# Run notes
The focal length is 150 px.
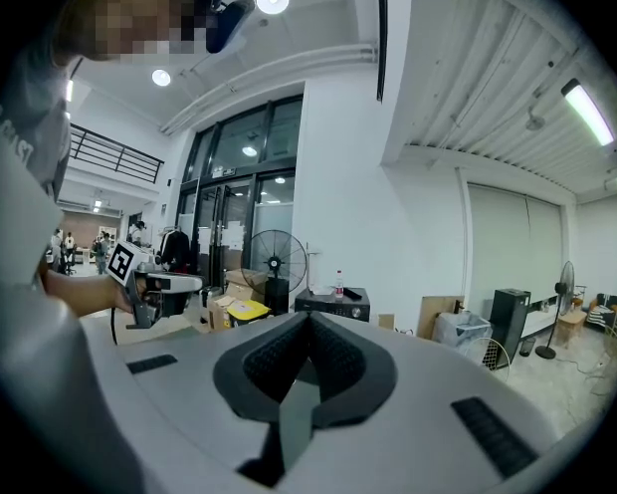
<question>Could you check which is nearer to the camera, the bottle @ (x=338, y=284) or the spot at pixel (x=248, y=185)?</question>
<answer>bottle @ (x=338, y=284)</answer>
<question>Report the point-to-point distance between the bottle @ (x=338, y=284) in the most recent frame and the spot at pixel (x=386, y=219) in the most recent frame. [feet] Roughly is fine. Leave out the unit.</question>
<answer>3</answer>
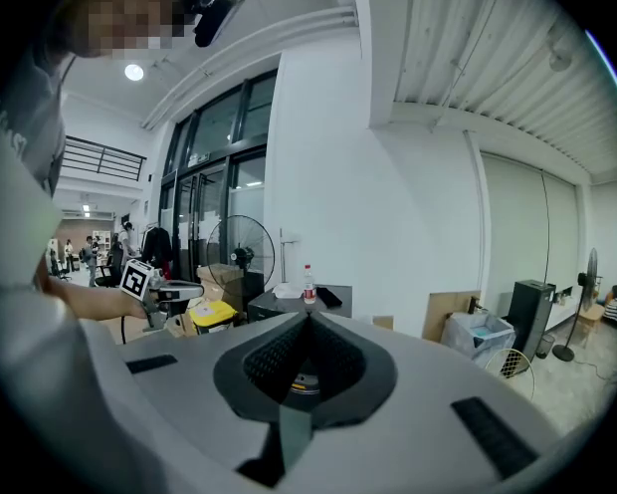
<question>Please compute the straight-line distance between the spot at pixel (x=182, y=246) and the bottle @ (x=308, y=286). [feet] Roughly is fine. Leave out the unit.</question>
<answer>10</answer>
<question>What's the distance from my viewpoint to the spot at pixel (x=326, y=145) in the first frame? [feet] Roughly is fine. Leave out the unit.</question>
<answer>6</answer>
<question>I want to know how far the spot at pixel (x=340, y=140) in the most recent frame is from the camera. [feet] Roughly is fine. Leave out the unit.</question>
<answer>4</answer>
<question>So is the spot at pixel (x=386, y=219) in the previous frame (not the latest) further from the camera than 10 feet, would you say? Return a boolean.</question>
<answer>false</answer>
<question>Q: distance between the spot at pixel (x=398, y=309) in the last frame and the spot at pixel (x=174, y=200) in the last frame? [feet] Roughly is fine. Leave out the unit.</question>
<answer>14</answer>
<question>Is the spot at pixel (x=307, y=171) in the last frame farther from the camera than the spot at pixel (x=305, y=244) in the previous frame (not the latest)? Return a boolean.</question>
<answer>false</answer>
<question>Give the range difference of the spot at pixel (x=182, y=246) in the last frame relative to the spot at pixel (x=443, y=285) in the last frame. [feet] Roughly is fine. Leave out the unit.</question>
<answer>5</answer>
